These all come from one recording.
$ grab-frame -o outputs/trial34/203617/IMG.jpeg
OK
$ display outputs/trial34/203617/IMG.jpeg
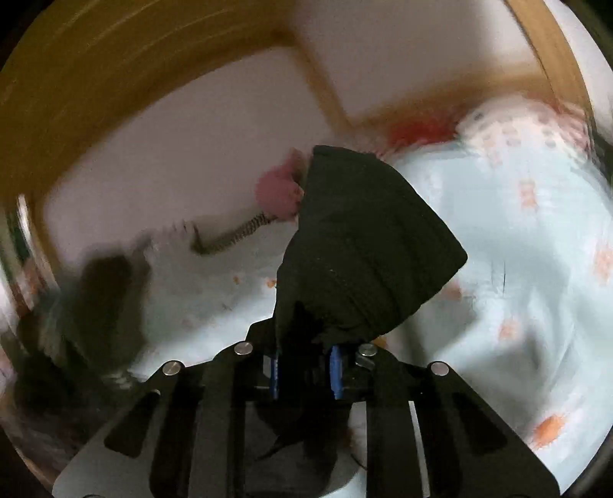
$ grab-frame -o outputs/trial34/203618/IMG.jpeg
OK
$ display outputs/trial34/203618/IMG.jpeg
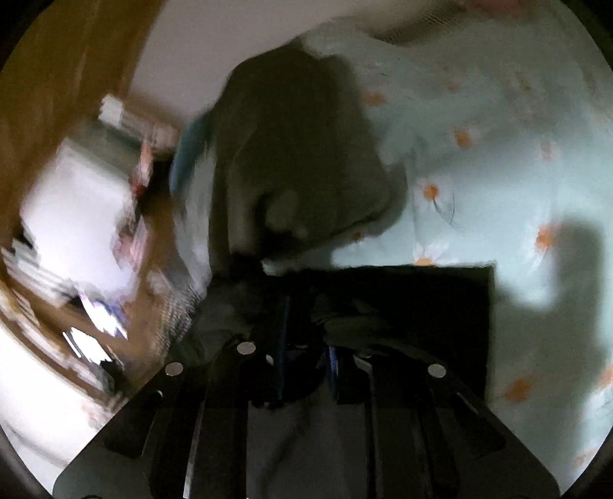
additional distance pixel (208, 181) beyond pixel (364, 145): 39 centimeters
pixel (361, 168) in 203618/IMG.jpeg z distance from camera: 29 centimeters
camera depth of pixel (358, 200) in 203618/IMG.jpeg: 29 centimeters
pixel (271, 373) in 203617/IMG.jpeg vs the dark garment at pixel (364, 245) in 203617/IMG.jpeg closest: Pixel (271, 373) in 203617/IMG.jpeg
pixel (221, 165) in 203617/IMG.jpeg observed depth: 108 centimeters
